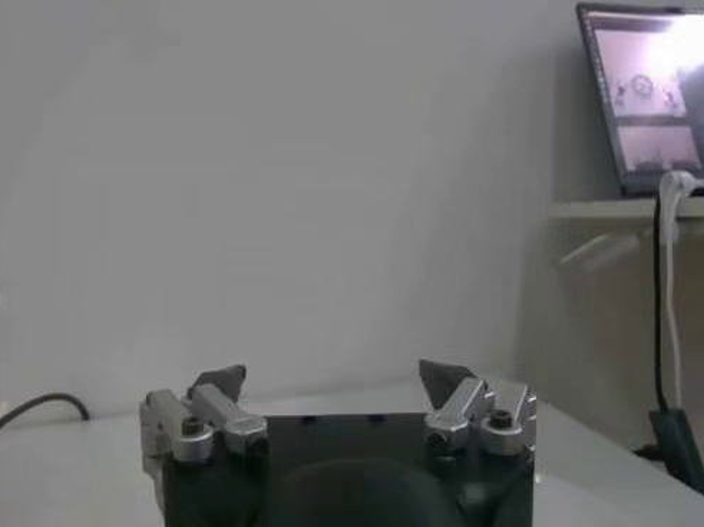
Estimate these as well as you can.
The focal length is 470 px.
Looking at this photo, what's the depth of the point at (700, 427)?
=> 690 mm
Looking at this photo, what's the depth of the point at (63, 218)?
=> 486 mm
Looking at this photo, what's the depth of the point at (624, 219)?
=> 508 mm
Looking at this photo, what's the depth of the point at (700, 225)?
=> 498 mm
Looking at this photo, what's the depth of the point at (568, 22)?
=> 623 mm
Looking at this photo, what's the depth of the point at (396, 37)?
=> 562 mm
How far do you reckon the point at (63, 218) is from the point at (700, 427)?
=> 872 mm
Depth of the point at (17, 128) from the viewer?
=> 462 mm
